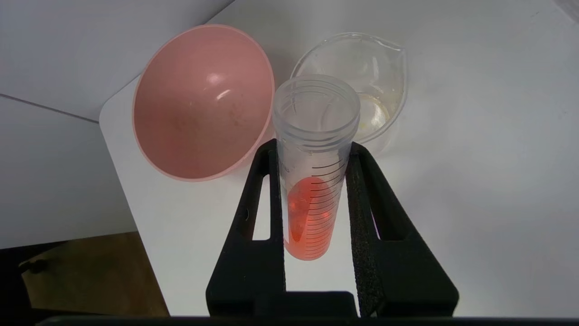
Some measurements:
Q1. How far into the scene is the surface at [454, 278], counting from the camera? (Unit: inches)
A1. 10.0 in

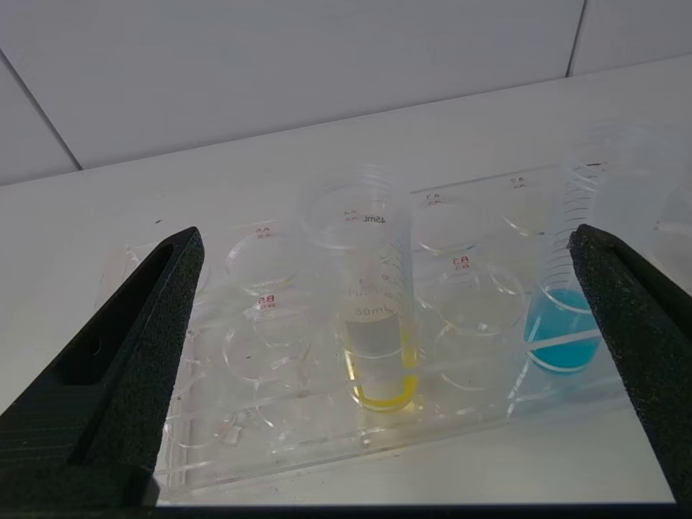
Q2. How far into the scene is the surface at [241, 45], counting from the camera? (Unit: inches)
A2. 12.7 in

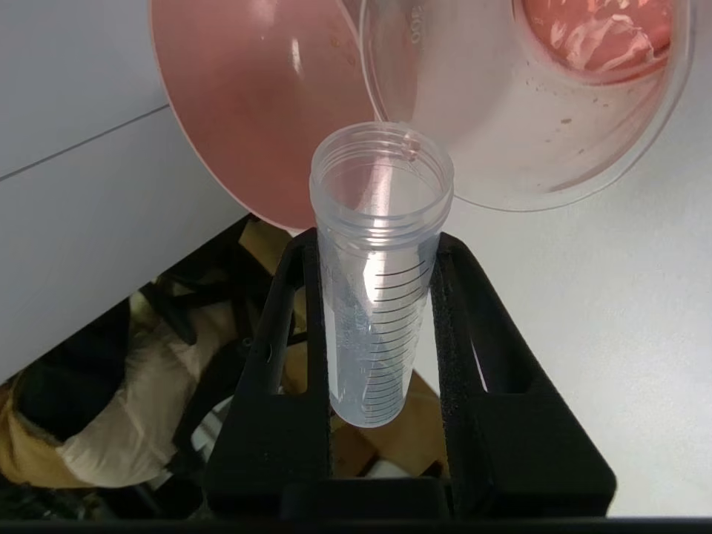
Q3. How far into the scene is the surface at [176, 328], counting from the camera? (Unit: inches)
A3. 39.9 in

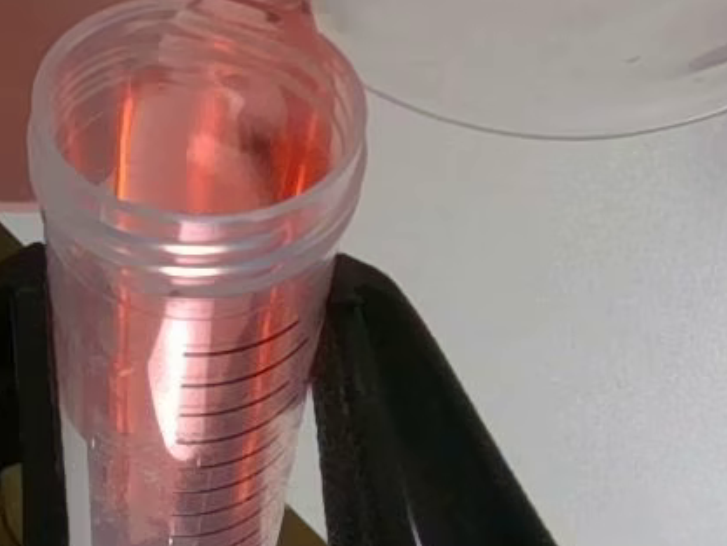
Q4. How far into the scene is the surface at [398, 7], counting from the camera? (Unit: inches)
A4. 10.1 in

